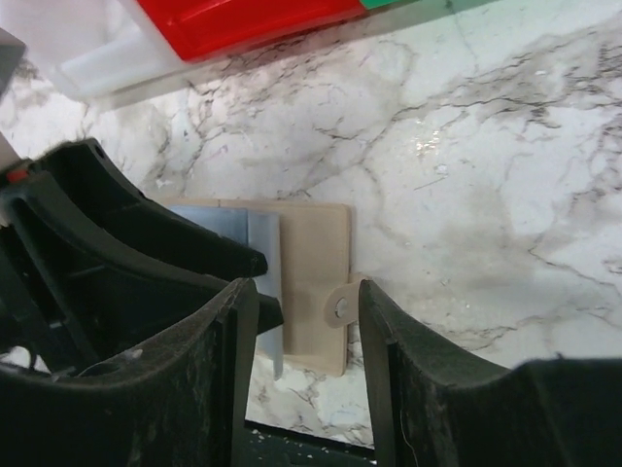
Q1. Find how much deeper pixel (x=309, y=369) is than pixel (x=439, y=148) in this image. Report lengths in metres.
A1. 0.053

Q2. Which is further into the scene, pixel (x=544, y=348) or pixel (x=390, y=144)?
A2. pixel (x=390, y=144)

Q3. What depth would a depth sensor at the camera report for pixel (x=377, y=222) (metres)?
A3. 0.241

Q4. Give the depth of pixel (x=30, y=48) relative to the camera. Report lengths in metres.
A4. 0.295

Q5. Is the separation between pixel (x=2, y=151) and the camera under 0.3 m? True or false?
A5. True

